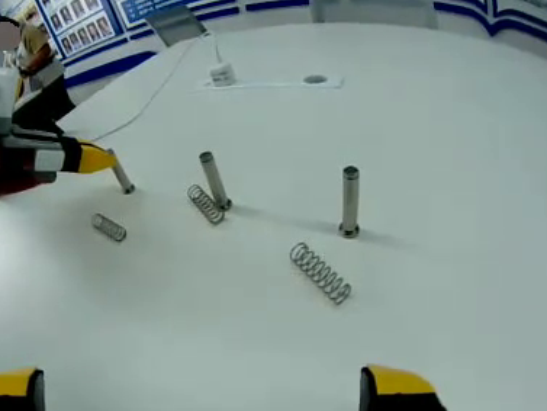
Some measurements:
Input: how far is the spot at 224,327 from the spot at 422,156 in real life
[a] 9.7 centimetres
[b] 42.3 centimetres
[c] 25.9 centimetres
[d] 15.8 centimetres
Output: c
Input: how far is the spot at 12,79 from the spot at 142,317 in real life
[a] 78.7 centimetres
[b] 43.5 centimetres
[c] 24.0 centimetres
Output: c
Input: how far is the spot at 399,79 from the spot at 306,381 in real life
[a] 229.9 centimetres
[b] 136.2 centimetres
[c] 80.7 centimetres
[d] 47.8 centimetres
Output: d
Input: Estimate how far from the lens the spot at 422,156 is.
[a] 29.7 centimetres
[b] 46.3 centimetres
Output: a
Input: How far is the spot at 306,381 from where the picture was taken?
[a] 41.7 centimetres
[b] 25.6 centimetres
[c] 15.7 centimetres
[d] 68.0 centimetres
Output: c
